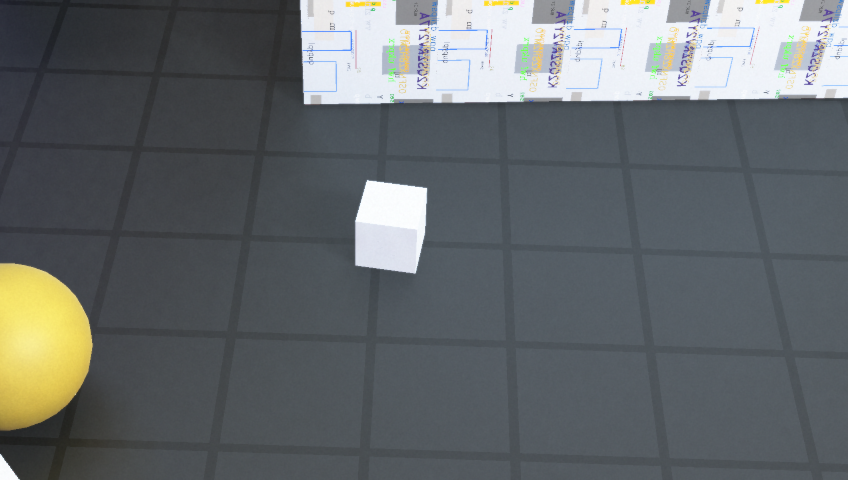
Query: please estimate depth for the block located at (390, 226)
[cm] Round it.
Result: 53 cm
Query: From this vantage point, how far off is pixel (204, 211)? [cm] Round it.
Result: 56 cm
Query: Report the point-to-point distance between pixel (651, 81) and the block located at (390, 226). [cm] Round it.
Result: 16 cm
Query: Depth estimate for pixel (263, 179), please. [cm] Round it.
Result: 58 cm
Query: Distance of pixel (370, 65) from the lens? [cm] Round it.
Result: 60 cm
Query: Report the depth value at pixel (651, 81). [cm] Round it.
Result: 62 cm
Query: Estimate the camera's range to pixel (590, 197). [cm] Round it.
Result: 58 cm
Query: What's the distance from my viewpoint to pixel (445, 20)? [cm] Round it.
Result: 59 cm
